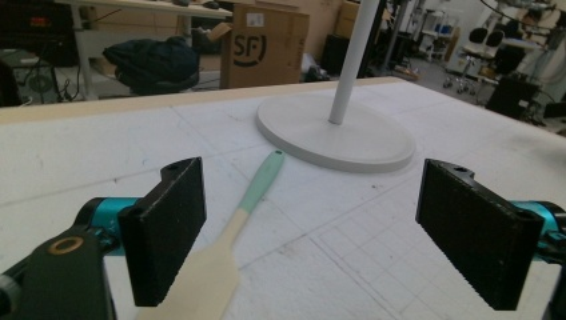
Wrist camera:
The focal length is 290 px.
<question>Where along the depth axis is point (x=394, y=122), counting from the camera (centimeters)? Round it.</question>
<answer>about 42 cm</answer>
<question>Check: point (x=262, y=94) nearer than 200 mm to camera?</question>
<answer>no</answer>
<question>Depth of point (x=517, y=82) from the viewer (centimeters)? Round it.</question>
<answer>about 267 cm</answer>
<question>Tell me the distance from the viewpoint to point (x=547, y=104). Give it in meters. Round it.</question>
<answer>about 0.44 m</answer>
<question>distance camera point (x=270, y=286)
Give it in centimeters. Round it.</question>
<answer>about 17 cm</answer>
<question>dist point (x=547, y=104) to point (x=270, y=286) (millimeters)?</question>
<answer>about 520 mm</answer>
